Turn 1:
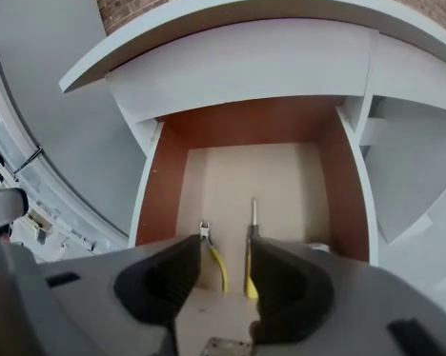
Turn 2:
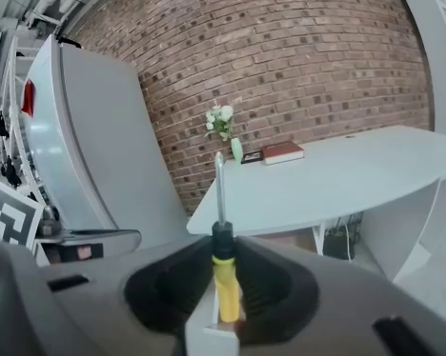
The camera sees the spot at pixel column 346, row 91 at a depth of 23 inches.
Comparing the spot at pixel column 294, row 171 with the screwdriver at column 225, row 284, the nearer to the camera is the screwdriver at column 225, row 284.
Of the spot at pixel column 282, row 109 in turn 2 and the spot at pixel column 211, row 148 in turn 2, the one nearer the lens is the spot at pixel column 282, row 109 in turn 2.
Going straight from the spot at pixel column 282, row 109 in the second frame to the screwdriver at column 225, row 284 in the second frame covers 33 inches.
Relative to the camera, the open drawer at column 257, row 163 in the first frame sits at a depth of 11 inches.
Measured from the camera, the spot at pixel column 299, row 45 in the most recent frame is 22 inches away.
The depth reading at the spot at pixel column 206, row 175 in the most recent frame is 37 inches.
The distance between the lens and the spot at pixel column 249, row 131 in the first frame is 10 inches.
